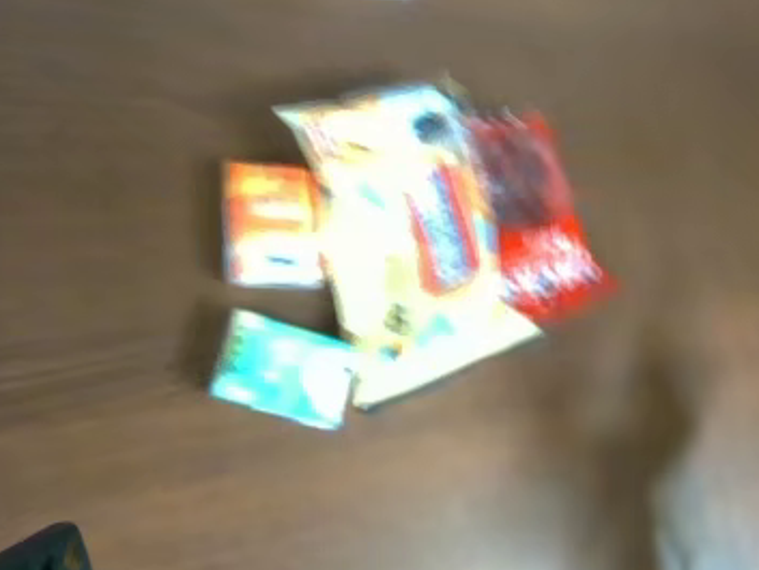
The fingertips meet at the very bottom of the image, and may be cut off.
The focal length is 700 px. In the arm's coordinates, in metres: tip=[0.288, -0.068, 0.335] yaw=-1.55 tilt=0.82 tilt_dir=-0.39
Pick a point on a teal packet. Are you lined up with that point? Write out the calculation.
Teal packet: pixel (287, 366)
Going straight down, the gripper lands at: (198, 516)
Offset right in the image ≈ 0.040 m
Offset up in the image ≈ 0.086 m
Image right, in the arm's axes = (cos(yaw), sin(yaw)) = (cos(-1.55), sin(-1.55)) = (0.021, -1.000)
Image up, in the arm's axes = (-sin(yaw), cos(yaw)) = (1.000, 0.021)
Move = offset right · image right + offset up · image up = 0.040 · (0.021, -1.000) + 0.086 · (1.000, 0.021) = (0.087, -0.038) m
Target = tip + move = (0.288, -0.068) + (0.087, -0.038) = (0.375, -0.106) m
Length of the move = √(0.087² + (-0.038)²) = 0.095 m
Lined up (within 0.02 m)? 0.095 ≥ 0.02, so no
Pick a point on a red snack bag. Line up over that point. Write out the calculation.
Red snack bag: pixel (557, 278)
Going straight down, the gripper lands at: (198, 516)
Offset right in the image ≈ 0.233 m
Offset up in the image ≈ 0.169 m
Image right, in the arm's axes = (cos(yaw), sin(yaw)) = (cos(-1.55), sin(-1.55)) = (0.021, -1.000)
Image up, in the arm's axes = (-sin(yaw), cos(yaw)) = (1.000, 0.021)
Move = offset right · image right + offset up · image up = 0.233 · (0.021, -1.000) + 0.169 · (1.000, 0.021) = (0.174, -0.229) m
Target = tip + move = (0.288, -0.068) + (0.174, -0.229) = (0.462, -0.297) m
Length of the move = √(0.174² + (-0.229)²) = 0.288 m
Lined up before the move (within 0.02 m)? 0.288 ≥ 0.02, so no
